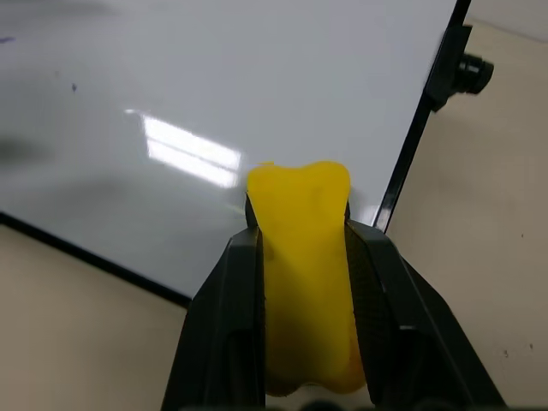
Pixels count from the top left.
Prompt: Which has the larger distance to the camera, the small black knob at <473, 70> or the point at <304, 257>? Answer in a sentence.
Response: The small black knob lies farther out.

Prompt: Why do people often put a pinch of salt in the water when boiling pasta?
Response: It seasons the pasta as it cooks, so it tastes less bland.

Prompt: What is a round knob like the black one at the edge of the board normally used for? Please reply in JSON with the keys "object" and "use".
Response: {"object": "black knob", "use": "gripping and turning by hand to tighten, loosen or adjust something"}

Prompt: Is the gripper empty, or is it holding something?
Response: Holding something

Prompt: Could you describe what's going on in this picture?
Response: Two black gripper fingers hold a bright yellow object with a notched end. Behind it is a glossy white board with a black edge and a bright reflection on it, with a black knob attached at one side. The surface around the board is plain beige.

